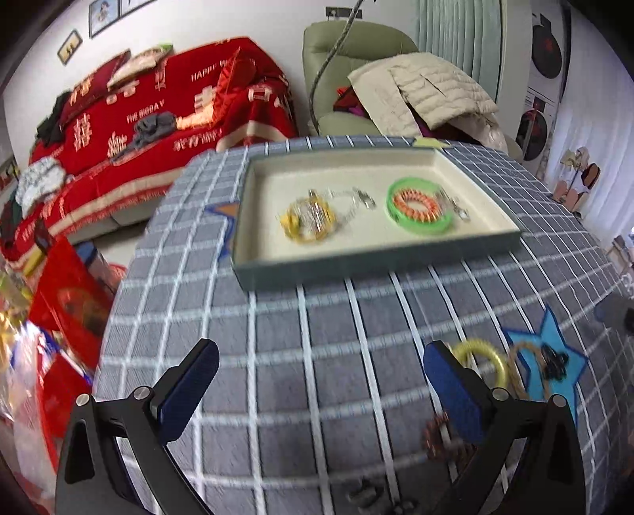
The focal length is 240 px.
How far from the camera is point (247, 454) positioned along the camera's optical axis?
0.113m

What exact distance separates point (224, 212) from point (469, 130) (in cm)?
80.8

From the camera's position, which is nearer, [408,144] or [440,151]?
[440,151]

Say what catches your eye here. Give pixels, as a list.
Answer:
- yellowish bracelet [307,221]
- green bangle [419,206]

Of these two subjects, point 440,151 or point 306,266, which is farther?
point 440,151

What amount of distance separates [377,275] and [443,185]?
0.700 ft

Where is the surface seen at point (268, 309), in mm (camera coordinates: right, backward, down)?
(-39, -185, 30)

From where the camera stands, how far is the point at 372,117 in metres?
0.642

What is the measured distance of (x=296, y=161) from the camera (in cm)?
31.8

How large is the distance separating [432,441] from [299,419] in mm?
84

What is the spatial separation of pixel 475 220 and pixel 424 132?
502 millimetres

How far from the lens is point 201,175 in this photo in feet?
1.158

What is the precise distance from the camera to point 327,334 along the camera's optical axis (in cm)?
17.0

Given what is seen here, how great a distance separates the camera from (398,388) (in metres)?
0.141

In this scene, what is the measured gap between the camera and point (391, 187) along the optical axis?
0.842 ft

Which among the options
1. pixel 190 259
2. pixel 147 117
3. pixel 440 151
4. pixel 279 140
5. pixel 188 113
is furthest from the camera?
pixel 188 113

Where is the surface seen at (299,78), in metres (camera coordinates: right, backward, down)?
(-0.134, -1.231, -1.264)

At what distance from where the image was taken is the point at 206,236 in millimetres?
246
